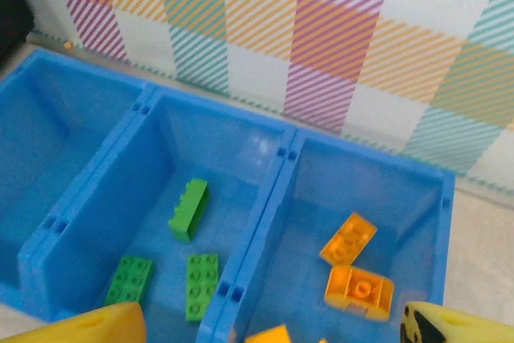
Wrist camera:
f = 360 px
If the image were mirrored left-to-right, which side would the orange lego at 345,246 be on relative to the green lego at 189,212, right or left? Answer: Left
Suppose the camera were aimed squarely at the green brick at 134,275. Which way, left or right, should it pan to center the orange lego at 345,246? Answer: Right
